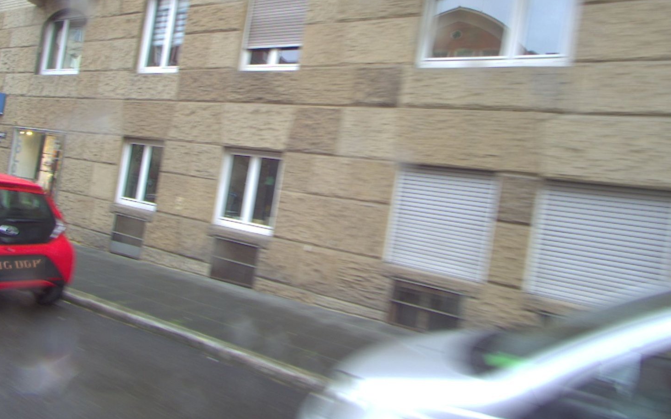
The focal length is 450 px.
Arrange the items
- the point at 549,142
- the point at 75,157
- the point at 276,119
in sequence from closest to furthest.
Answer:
the point at 549,142, the point at 276,119, the point at 75,157

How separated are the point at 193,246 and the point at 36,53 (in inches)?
302

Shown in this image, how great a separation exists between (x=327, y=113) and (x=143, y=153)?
17.1ft

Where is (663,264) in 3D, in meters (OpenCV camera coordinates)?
(3.63, 0.58, 5.19)

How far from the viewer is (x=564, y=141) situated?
5611 millimetres

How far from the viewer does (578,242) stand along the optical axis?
220 inches

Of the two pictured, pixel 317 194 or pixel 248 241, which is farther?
pixel 248 241

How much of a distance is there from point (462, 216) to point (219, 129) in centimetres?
460

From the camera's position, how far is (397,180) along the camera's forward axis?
664 centimetres

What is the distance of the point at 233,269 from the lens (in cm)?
808

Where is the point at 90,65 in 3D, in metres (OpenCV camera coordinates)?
(-5.75, -3.26, 10.43)

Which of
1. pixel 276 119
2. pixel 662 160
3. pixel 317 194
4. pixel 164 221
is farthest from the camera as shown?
pixel 164 221

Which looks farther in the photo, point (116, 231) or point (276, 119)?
point (116, 231)

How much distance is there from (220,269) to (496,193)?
4.92 metres

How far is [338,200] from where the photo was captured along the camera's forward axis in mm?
6981

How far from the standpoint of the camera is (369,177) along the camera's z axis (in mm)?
6813

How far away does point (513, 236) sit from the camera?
5816 millimetres

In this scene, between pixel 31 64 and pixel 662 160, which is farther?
pixel 31 64

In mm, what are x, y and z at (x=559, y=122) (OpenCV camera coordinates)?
(2726, -1017, 5670)

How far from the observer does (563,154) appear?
561 centimetres

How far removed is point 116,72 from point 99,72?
23.9 inches

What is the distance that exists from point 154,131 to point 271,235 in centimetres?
352

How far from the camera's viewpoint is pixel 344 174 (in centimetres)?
699
